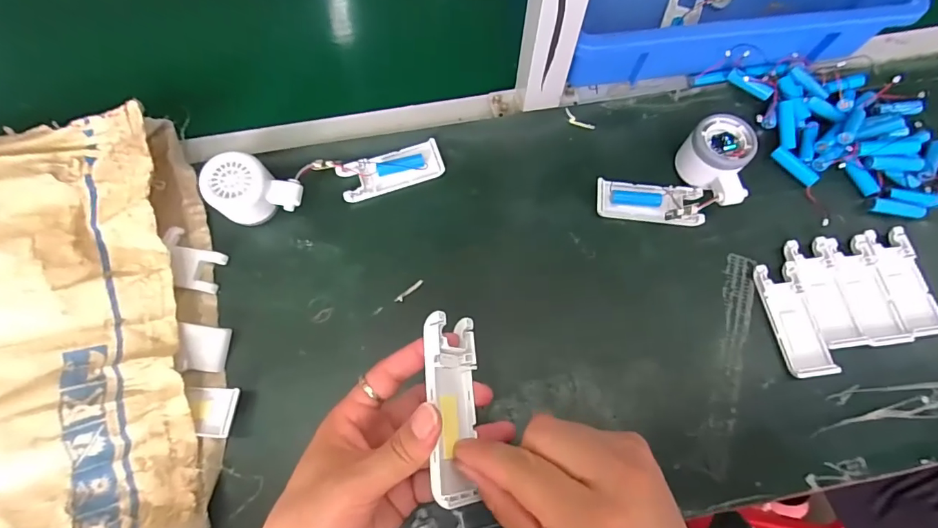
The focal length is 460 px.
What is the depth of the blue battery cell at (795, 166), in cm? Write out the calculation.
Edge pixels: (774, 149), (815, 183)
Real size ≈ 5.5 cm
Apparent size = √((815 − 774)² + (183 − 149)²) = 53 px
Distance = focal length × real size ÷ apparent size = 460 × 5.5 ÷ 53 = 47.7 cm
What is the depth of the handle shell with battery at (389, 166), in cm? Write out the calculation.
Edge pixels: (343, 192), (443, 162)
Real size ≈ 10.7 cm
Apparent size = √((443 − 343)² + (192 − 162)²) = 104 px
Distance = focal length × real size ÷ apparent size = 460 × 10.7 ÷ 104 = 47.3 cm
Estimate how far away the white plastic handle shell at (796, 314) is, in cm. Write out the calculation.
Edge pixels: (760, 265), (818, 376)
Real size ≈ 11.5 cm
Apparent size = √((818 − 760)² + (376 − 265)²) = 125 px
Distance = focal length × real size ÷ apparent size = 460 × 11.5 ÷ 125 = 42.3 cm
